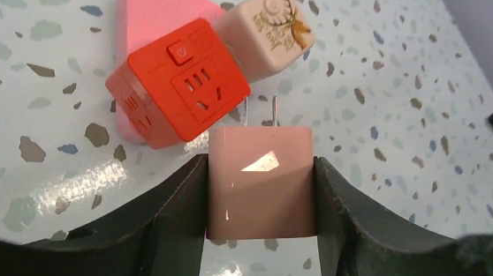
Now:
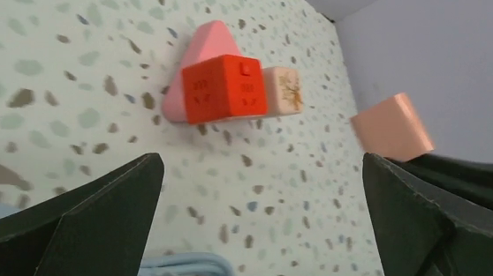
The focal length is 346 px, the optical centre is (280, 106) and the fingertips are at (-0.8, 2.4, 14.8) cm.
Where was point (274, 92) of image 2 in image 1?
[255, 45]
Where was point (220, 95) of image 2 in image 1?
[156, 115]
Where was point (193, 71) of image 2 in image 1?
[116, 85]
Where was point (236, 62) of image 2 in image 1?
[158, 52]
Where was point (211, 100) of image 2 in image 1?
[153, 123]
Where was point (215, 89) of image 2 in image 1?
[147, 107]
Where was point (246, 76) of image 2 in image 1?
[186, 63]
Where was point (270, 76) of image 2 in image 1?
[240, 24]
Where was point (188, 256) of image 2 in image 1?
out of view
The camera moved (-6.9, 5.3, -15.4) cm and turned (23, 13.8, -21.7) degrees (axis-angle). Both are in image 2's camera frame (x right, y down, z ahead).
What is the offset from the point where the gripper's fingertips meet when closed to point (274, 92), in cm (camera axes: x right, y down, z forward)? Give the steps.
Same point in image 1: (255, 45)
Lens distortion: small
Without the rotation = (255, 45) rotated by (-23, -13.8, 21.7) degrees = (168, 162)
Disparity in x = 168 - 274 = -106 px
Pixels from centre = 168 - 280 = -112 px
Depth = (focal length * move right - pixels from centre * move ahead) / disparity = (346 * (-6.9) - (-112) * (-15.4)) / (-106) = (-2387.4 - 1724.8) / (-106) = -4112.2 / (-106) = 38.8 cm
Right of the camera = (x - centre x) * depth / focal length = (274 - 280) * 38.8 / 346 = -0.7 cm
Down from the camera = (y - centre y) * depth / focal length = (92 - 106) * 38.8 / 346 = -1.6 cm
Offset = (right, down, depth) - fingertips = (-0.7, -1.6, 38.8) - (-0.8, 2.4, 14.8) = (0.1, -4.0, 24.0) cm
Is that point where the fingertips would close? no
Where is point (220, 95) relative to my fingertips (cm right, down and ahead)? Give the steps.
Same point in image 1: (156, 115)
Lens distortion: small
Without the rotation = (156, 115) rotated by (-23, -13.8, 21.7) degrees = (16, 194)
Disparity in x = 16 - 220 = -204 px
Pixels from centre = 16 - 280 = -264 px
Depth = (focal length * move right - pixels from centre * move ahead) / disparity = (346 * (-6.9) - (-264) * (-15.4)) / (-204) = (-2387.4 - 4065.6) / (-204) = -6453 / (-204) = 31.6 cm
Right of the camera = (x - centre x) * depth / focal length = (220 - 280) * 31.6 / 346 = -5.5 cm
Down from the camera = (y - centre y) * depth / focal length = (95 - 106) * 31.6 / 346 = -1.0 cm
Offset = (right, down, depth) - fingertips = (-5.5, -1.0, 31.6) - (-0.8, 2.4, 14.8) = (-4.7, -3.4, 16.8) cm
Is that point where the fingertips would close? no
